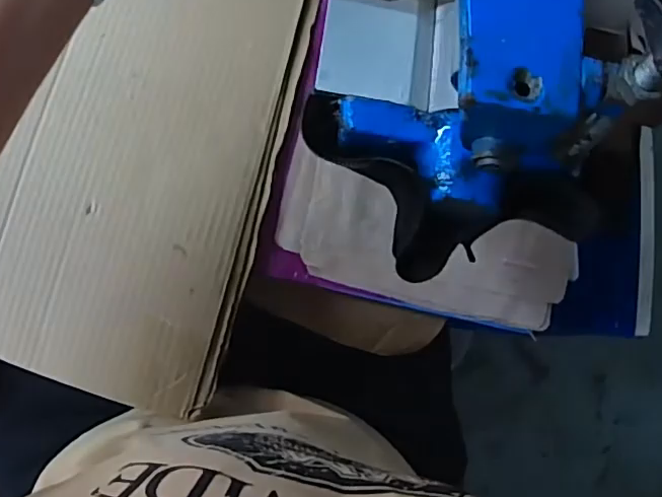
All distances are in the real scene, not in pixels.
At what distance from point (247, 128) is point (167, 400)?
7.81 inches

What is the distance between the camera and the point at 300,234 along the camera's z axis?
44.2cm

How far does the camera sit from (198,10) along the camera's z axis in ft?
1.465

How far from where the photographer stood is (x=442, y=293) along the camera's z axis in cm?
44.8

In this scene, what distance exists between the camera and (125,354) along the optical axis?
408 millimetres

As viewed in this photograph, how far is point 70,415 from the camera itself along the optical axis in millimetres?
467

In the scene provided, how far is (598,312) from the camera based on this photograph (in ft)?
1.699

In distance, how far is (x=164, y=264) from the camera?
0.420 metres

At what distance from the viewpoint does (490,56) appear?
7.46 inches

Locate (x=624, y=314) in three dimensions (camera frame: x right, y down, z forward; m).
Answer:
(0.271, 0.066, 0.527)

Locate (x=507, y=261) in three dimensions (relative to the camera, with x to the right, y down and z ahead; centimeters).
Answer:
(13.2, 1.2, 45.3)

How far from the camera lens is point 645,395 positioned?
1445mm

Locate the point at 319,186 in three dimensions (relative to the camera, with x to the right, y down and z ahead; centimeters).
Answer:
(-0.8, -4.4, 44.2)
